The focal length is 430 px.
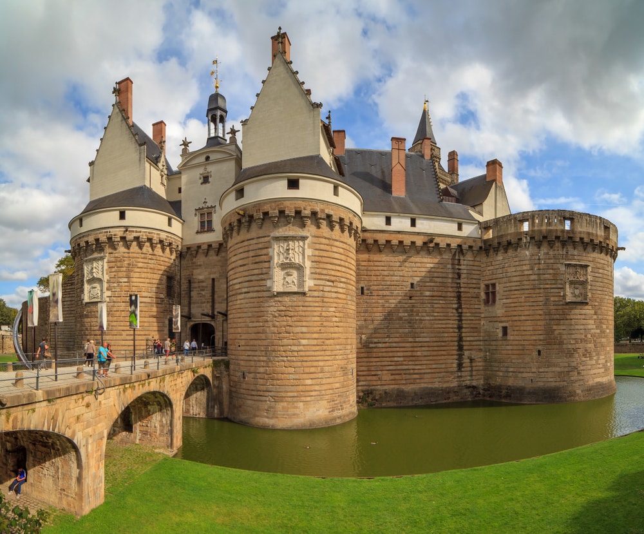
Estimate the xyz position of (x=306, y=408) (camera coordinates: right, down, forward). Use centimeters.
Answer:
(-84, 752, 2289)

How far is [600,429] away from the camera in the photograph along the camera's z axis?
2238 centimetres

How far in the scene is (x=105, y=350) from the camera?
1702cm

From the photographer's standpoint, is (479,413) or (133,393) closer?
(133,393)

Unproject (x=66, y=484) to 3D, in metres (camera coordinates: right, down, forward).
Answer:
(-7.65, 6.50, 12.83)

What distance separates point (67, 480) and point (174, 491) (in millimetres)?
3328

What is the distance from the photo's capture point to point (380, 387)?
2891 centimetres

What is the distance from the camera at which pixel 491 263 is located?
3189cm

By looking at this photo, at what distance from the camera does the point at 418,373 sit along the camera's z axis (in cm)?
2969

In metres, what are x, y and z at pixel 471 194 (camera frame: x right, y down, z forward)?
(13.02, -6.27, 37.31)

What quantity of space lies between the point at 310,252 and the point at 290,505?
13339mm

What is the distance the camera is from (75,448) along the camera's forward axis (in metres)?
12.6

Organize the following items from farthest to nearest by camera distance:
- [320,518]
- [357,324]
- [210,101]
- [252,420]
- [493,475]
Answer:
[210,101] > [357,324] > [252,420] > [493,475] > [320,518]

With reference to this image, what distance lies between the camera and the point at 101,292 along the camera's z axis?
2916 cm

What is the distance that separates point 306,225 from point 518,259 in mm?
16211

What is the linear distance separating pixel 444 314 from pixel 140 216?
22.6 metres

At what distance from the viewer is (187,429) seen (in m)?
23.5

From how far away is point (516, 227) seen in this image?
30516mm

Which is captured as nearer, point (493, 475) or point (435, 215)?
point (493, 475)

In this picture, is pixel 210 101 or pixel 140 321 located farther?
pixel 210 101

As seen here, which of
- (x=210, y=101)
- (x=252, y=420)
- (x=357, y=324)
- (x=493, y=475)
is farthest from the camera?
(x=210, y=101)

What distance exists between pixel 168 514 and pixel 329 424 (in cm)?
1146

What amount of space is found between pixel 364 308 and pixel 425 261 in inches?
227
